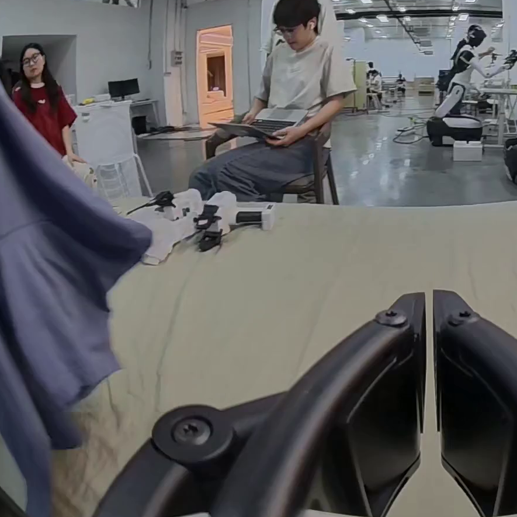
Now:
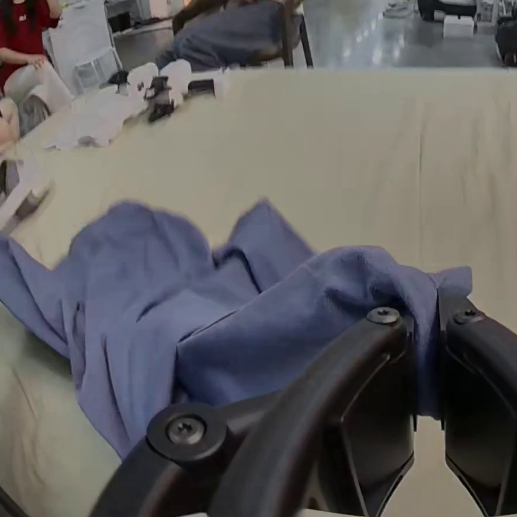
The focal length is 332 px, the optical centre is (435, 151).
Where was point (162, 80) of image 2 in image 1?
[212, 210]
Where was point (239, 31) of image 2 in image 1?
[274, 163]
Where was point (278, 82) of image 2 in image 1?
[325, 219]
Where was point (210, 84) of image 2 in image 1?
[257, 216]
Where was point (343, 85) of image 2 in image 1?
[387, 225]
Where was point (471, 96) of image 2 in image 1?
[504, 230]
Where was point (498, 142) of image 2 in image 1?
out of view
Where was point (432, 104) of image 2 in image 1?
[472, 242]
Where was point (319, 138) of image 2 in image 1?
[379, 278]
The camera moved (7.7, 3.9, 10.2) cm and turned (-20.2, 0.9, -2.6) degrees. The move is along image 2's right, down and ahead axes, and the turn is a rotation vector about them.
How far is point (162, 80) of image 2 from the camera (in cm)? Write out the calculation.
Match in image 1: (212, 210)
Lens distortion: too large to triangulate
Depth ≈ 62.0 cm
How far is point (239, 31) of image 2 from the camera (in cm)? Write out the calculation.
Match in image 1: (274, 163)
Lens distortion: too large to triangulate
Depth ≈ 107.8 cm
